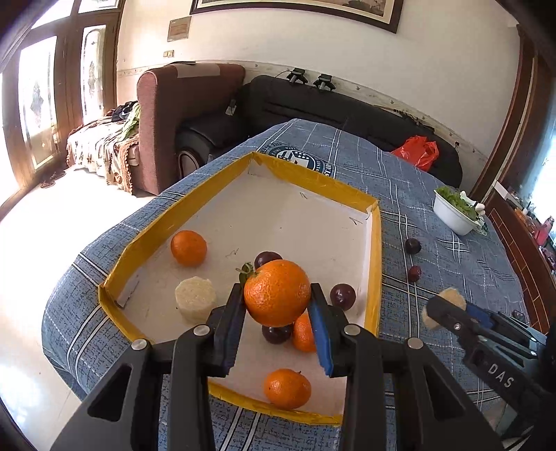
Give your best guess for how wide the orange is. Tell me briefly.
1.4 inches, roughly.
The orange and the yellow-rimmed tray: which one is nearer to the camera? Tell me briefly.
Should be the orange.
